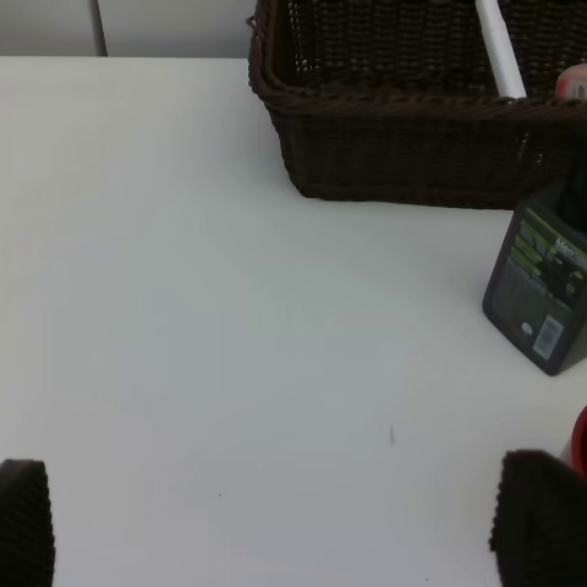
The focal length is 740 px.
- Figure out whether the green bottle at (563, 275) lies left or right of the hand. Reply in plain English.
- The lateral correction needed for the green bottle at (563, 275) is to the right.
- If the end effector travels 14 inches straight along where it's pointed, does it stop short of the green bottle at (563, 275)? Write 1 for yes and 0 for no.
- 0
